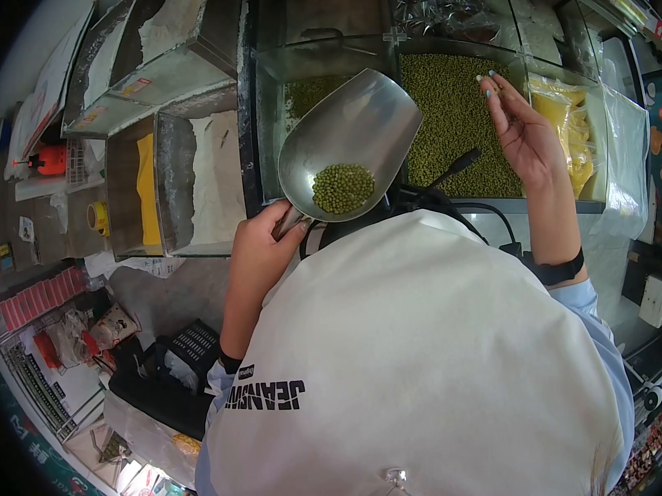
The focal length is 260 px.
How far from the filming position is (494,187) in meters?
0.451

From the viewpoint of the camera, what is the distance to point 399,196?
0.300 m

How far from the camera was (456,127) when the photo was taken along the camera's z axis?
0.466m

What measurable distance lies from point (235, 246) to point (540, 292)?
28.1cm

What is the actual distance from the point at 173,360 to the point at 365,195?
1.662 m

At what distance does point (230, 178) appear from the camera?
0.693m

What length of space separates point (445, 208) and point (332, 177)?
0.468ft

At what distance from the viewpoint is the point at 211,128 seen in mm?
685

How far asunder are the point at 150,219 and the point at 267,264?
80.7 cm

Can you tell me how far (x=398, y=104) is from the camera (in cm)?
23.5

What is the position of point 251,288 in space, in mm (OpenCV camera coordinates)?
(-82, 42, 253)

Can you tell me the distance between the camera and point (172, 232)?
617 mm

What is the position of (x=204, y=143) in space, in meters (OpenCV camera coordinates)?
(-0.413, -0.326, 0.698)

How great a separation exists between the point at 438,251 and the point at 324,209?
16.4 centimetres

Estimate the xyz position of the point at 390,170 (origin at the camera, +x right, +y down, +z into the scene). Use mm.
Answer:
(64, -84, 265)

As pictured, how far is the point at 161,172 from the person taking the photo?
1.829ft

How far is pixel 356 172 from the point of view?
29.0 centimetres

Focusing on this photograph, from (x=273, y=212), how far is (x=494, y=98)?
26.7 centimetres
